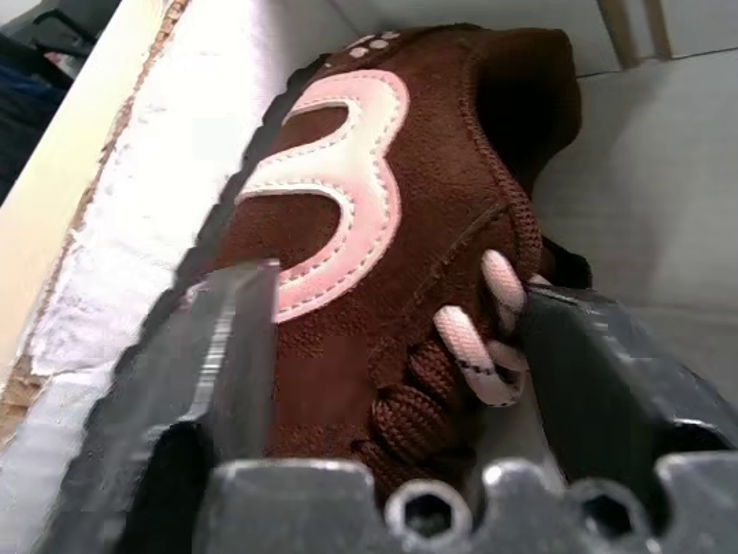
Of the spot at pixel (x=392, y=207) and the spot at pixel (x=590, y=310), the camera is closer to the spot at pixel (x=590, y=310).
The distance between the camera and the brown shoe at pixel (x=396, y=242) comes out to 10.3 cm.
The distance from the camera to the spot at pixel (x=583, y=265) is 11.9 cm.
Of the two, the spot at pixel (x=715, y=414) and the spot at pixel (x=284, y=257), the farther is the spot at pixel (x=284, y=257).
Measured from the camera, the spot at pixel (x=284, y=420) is 9.7 cm away.
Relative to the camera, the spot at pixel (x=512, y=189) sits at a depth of 10.2 cm.
